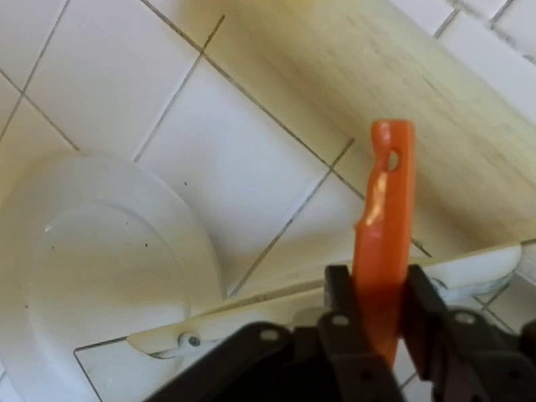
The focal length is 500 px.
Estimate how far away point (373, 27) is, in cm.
21.6
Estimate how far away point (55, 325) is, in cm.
37.4
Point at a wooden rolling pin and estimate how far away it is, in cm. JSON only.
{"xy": [459, 127], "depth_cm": 20.5}
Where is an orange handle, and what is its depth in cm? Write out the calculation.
Pixel: (387, 188)
Opposite edges: (355, 239), (410, 244)
Size in pixels = sqrt((410 - 355)^2 + (244 - 239)^2) = 55 px
Physical size: about 1.7 cm
Distance = focal length * physical size / size in pixels = 500 * 1.7 / 55 = 15.5 cm
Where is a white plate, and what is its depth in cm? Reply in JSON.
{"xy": [9, 310], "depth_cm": 37.9}
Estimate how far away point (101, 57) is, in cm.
34.4
